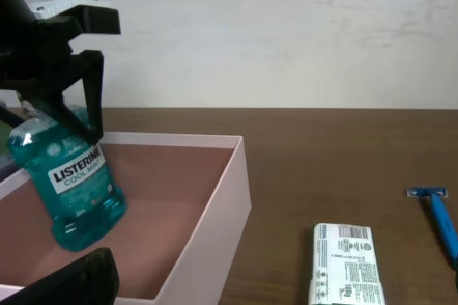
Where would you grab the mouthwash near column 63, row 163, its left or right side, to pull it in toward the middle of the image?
right
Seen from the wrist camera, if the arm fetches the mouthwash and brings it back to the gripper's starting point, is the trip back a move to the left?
no
